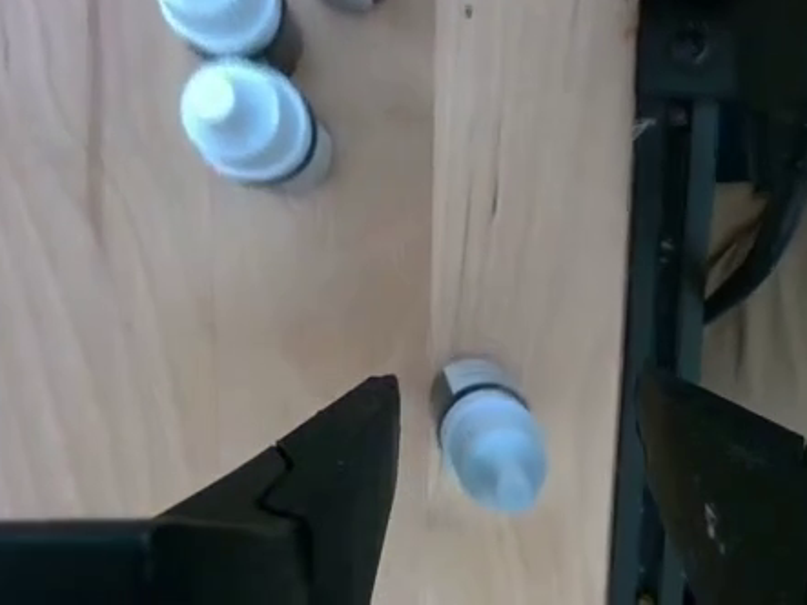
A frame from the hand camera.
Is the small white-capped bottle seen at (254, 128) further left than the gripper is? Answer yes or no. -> yes
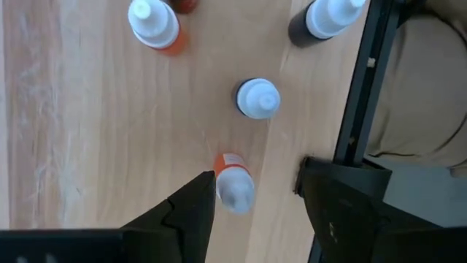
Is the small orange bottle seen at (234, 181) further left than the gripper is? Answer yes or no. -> yes
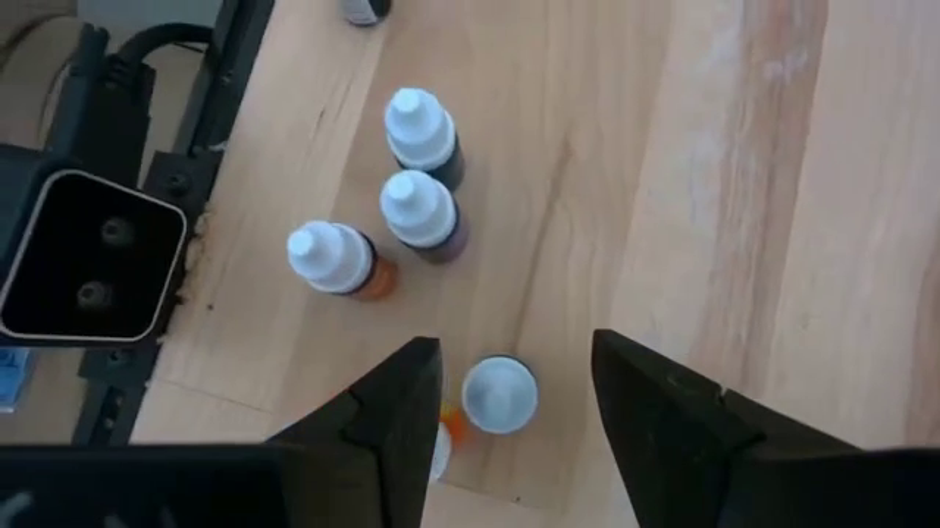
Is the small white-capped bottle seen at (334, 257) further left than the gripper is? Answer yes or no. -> yes
